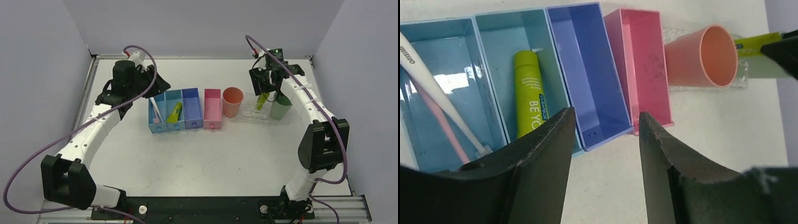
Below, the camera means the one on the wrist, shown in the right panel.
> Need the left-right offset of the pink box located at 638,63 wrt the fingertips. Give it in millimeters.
Around 38 mm to the right.
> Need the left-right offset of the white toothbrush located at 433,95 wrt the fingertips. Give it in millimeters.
Around 163 mm to the left.
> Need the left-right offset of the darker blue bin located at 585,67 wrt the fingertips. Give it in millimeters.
Around 41 mm to the left.
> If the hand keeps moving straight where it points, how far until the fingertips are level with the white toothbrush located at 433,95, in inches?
It's 2.7 in.
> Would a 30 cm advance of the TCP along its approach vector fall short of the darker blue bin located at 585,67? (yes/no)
no
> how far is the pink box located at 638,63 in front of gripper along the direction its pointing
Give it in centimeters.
Estimated 22.8 cm.
